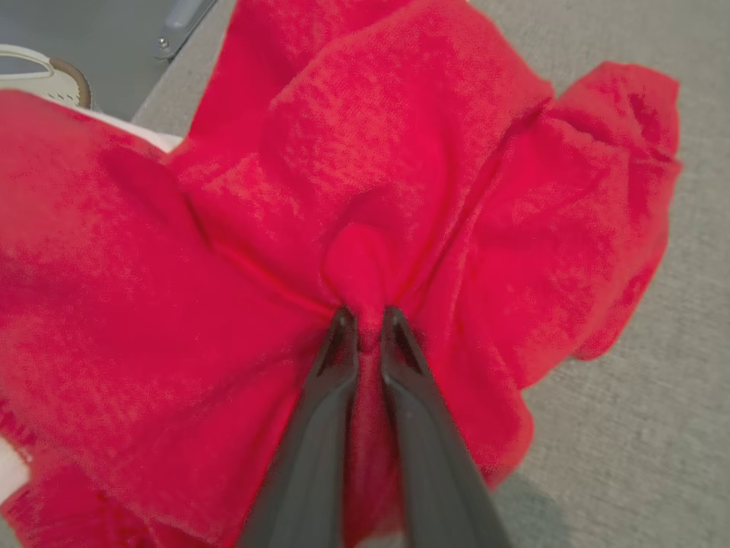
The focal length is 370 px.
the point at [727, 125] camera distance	5.7 inches.
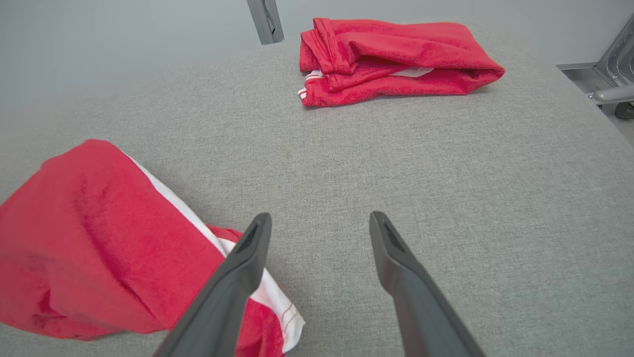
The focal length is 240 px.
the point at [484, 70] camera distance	9.5 inches.
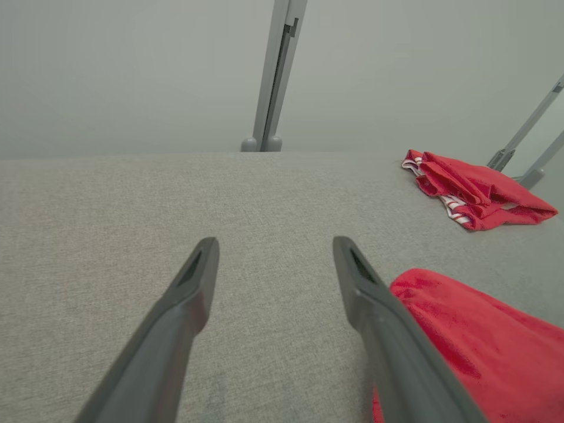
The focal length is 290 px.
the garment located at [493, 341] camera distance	7.5 inches.
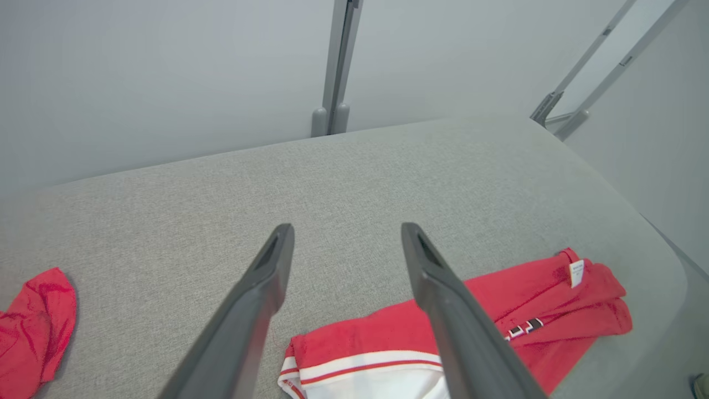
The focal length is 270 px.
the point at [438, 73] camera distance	31.1 inches.
